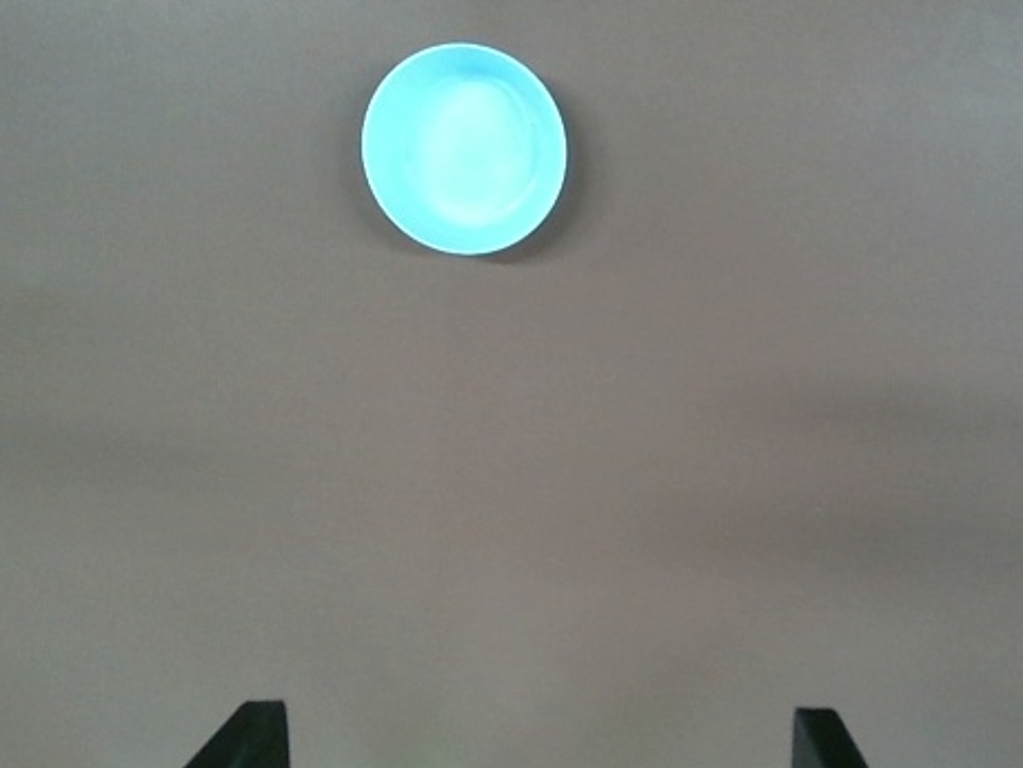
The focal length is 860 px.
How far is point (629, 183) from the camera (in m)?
0.550
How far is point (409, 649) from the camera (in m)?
0.635
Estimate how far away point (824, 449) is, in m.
0.595
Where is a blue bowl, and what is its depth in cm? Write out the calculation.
Pixel: (464, 152)
Opposite edges: (463, 43), (463, 254)
Size in the image = 254 - 43 = 211 px
Physical size ≈ 12.2 cm
Depth = focal length · physical size / size in the image = 860 · 12.2 / 211 = 49.7 cm
